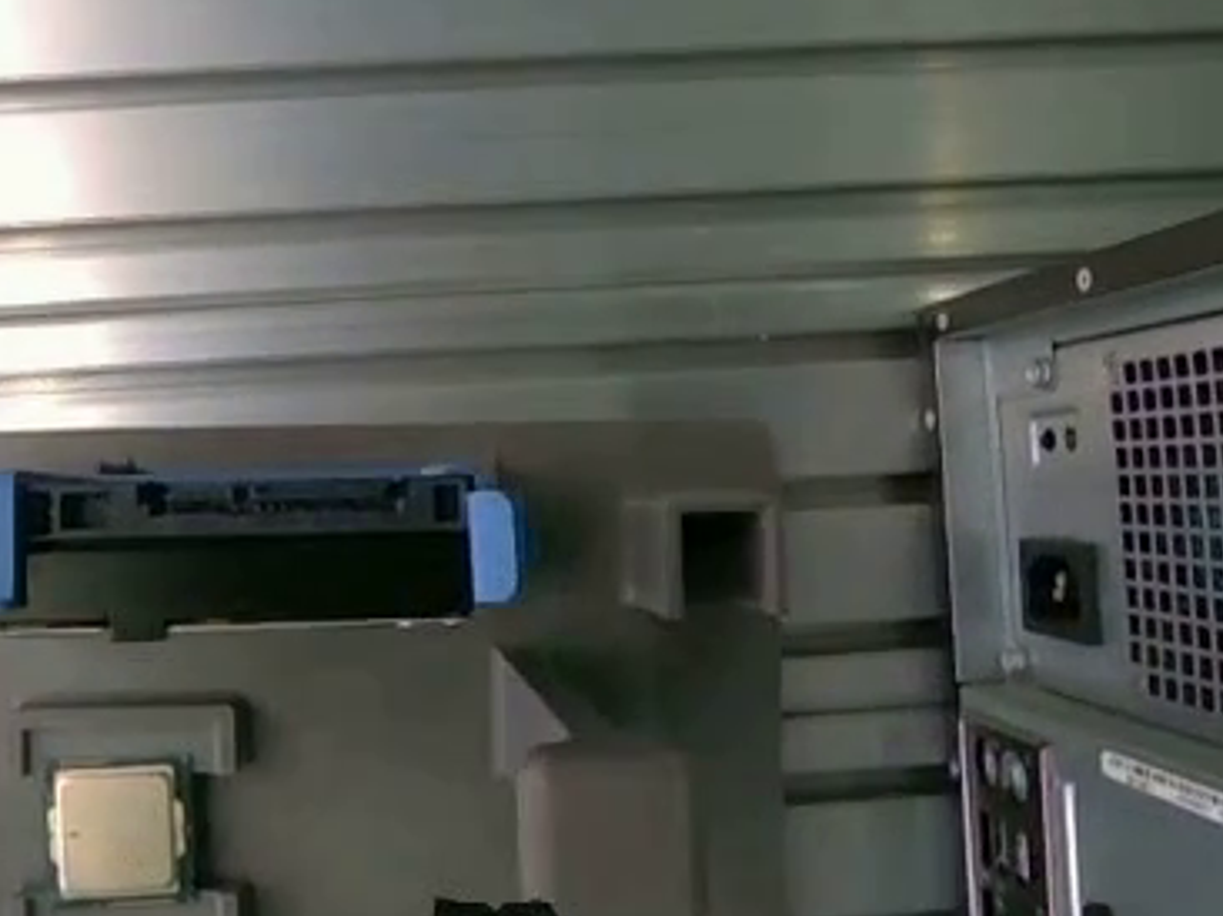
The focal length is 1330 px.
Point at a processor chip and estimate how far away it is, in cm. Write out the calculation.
Pixel: (121, 830)
Edges: (51, 834), (188, 834)
Apparent size = 188 − 51 = 137 px
Actual size ≈ 3.4 cm
Distance = focal length × actual size / apparent size = 1330 × 3.4 / 137 = 33.0 cm
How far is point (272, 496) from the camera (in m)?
0.202
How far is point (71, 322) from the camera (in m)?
0.354
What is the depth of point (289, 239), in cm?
35.7
